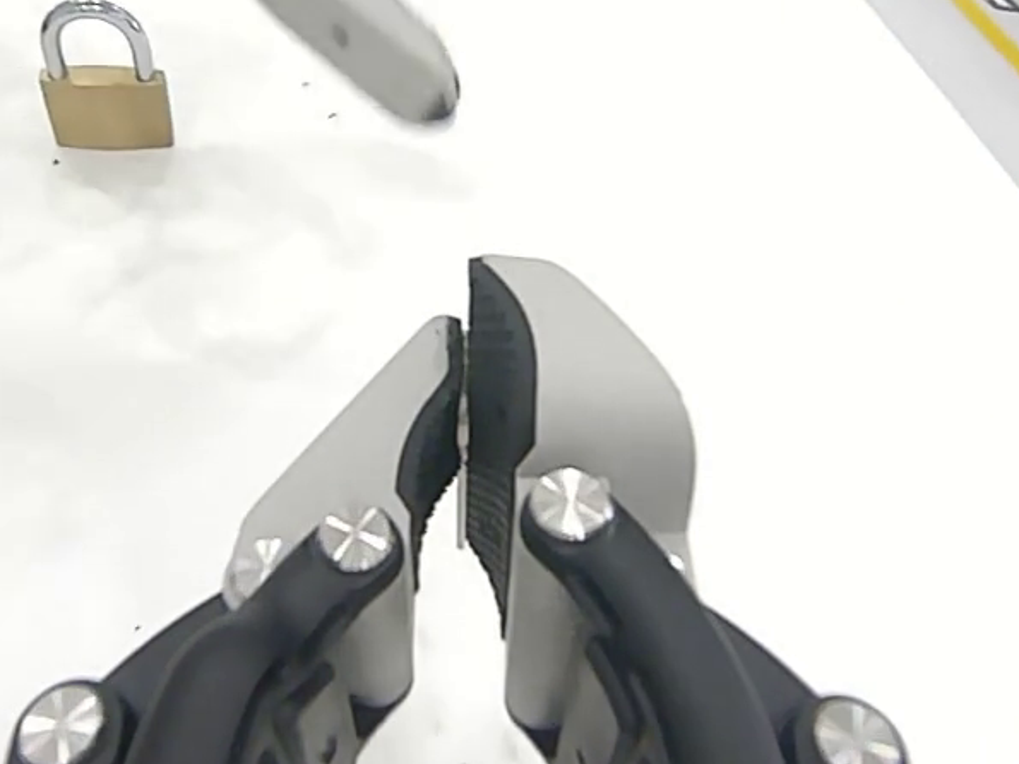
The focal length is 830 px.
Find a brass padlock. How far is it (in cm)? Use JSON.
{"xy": [95, 105], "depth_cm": 31.3}
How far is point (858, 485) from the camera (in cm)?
27.2
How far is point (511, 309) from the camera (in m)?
0.11
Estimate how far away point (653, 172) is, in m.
0.36
